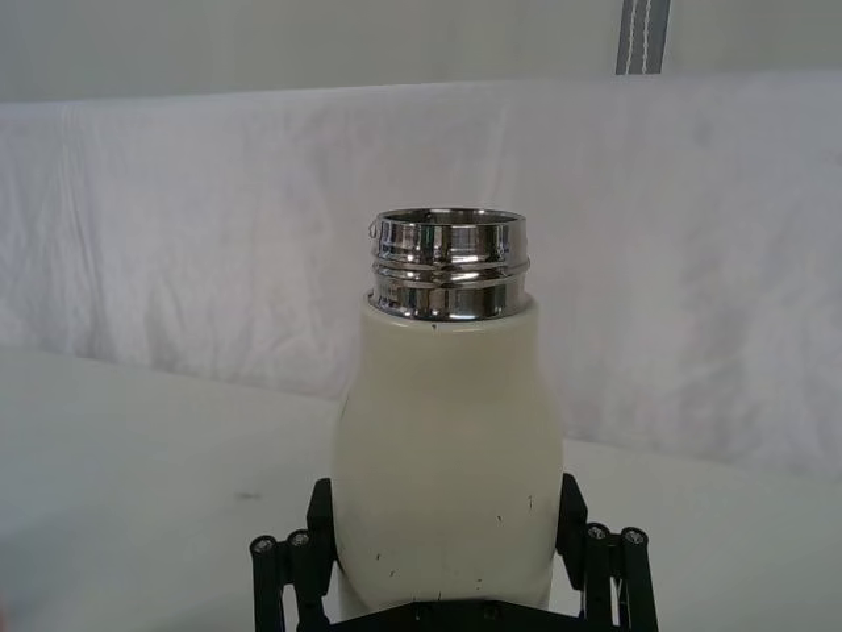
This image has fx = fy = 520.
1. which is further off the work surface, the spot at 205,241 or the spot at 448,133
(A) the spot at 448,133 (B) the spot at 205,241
(A)
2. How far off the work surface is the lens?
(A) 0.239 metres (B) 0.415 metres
(A)
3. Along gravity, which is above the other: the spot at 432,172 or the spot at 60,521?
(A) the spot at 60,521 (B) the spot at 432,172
(B)
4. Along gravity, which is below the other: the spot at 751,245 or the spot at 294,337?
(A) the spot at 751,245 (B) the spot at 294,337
(B)
